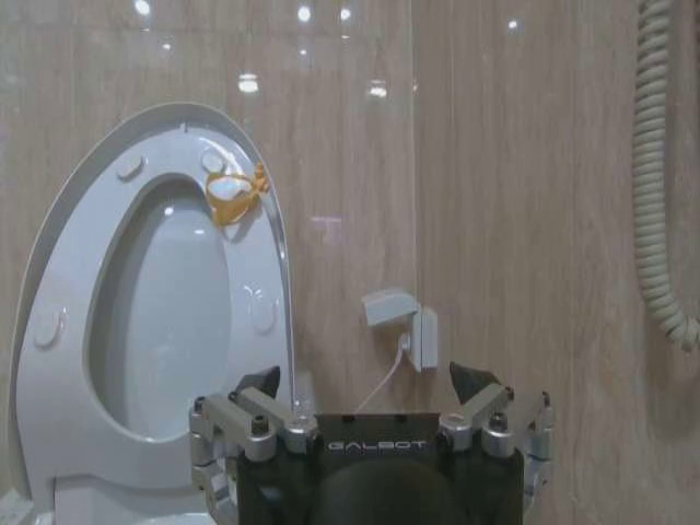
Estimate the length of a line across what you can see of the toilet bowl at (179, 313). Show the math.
True size ~ 39.6 cm
Edges: (19, 315), (290, 312)
Size in pixels = sqrt((290 - 19)**2 + (315 - 312)**2) = 271 px
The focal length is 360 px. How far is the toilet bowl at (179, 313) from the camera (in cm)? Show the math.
Depth = focal length * true size / size in pixels = 360 * 39.6 / 271 = 52.6 cm
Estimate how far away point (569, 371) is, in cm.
35.1
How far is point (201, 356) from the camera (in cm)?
56.1
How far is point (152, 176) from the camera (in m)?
0.570
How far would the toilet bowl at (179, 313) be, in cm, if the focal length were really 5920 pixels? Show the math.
Depth = focal length * true size / size in pixels = 5920 * 39.6 / 271 = 865.1 cm
